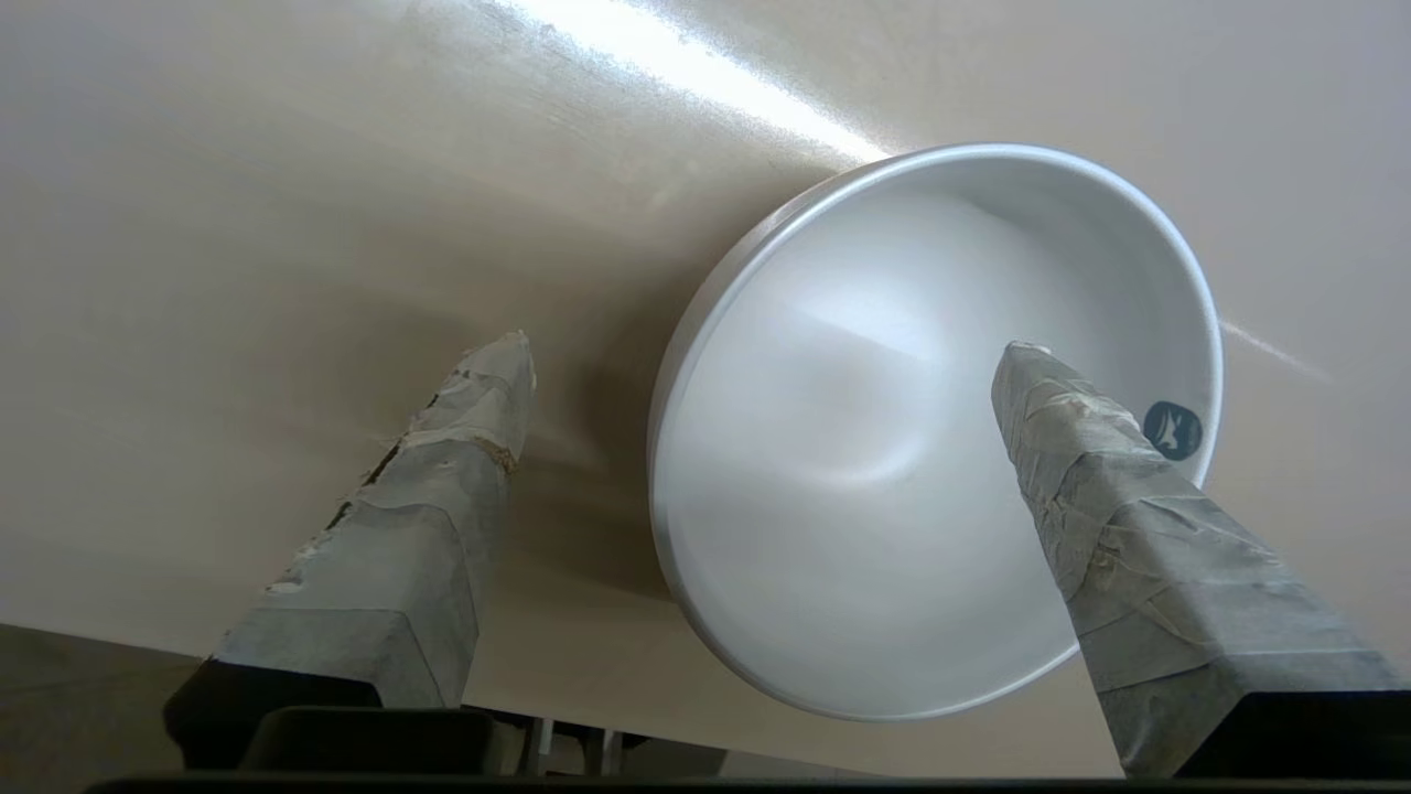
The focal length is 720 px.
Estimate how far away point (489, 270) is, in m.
0.17
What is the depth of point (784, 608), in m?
0.16
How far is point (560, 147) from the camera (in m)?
0.16
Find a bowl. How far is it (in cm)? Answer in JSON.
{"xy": [850, 553], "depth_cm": 17.4}
